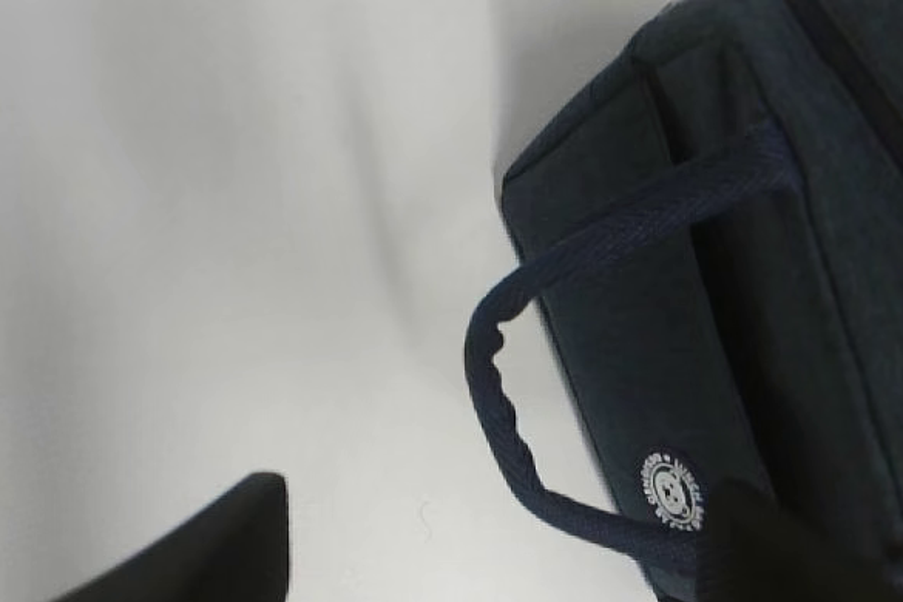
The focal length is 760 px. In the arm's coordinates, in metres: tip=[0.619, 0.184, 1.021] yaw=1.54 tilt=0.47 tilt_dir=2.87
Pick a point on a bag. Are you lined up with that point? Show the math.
Bag: pixel (744, 227)
Spot straight below the gripper: (429, 455)
Gap right in the picture ≈ 0.077 m
Gap up in the picture ≈ 0.072 m
Picture right, in the arm's axes = (cos(yaw), sin(yaw)) = (cos(1.54), sin(1.54)) = (0.031, 1.000)
Picture up, in the arm's axes = (-sin(yaw), cos(yaw)) = (-1.000, 0.031)
Move = gap right × picture right + gap up × picture up = 0.077 × (0.031, 1.000) + 0.072 × (-1.000, 0.031) = (-0.070, 0.079) m
Goal = tip + move = (0.619, 0.184) + (-0.070, 0.079) = (0.549, 0.263) m
Length of the move = √((-0.070)² + 0.079²) = 0.106 m
Lined up (within 0.02 m)? 0.106 ≥ 0.02, so no
